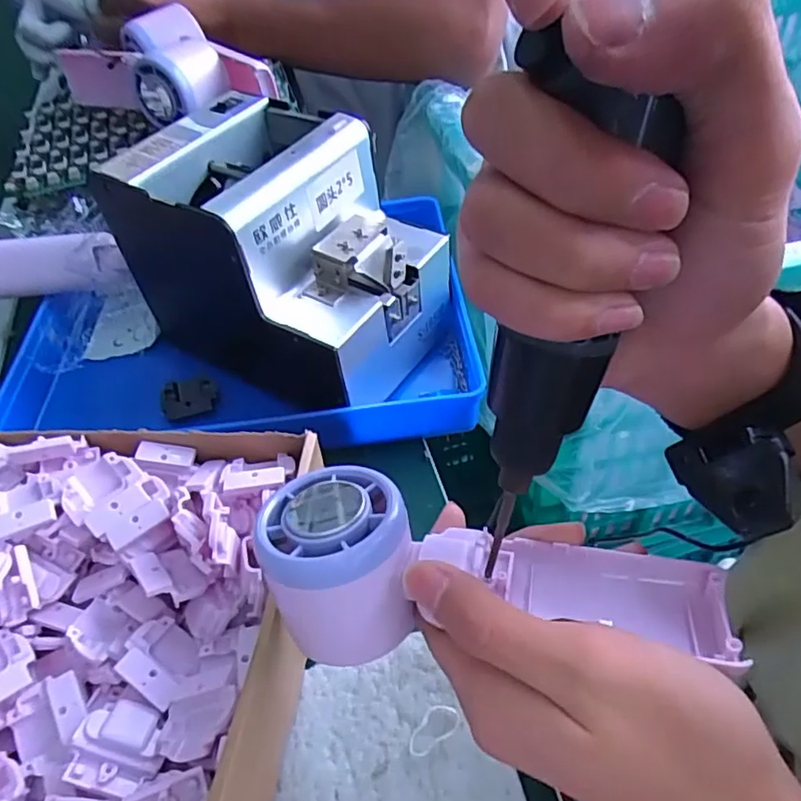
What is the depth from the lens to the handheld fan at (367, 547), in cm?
22.6
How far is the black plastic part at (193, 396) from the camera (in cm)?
41.9
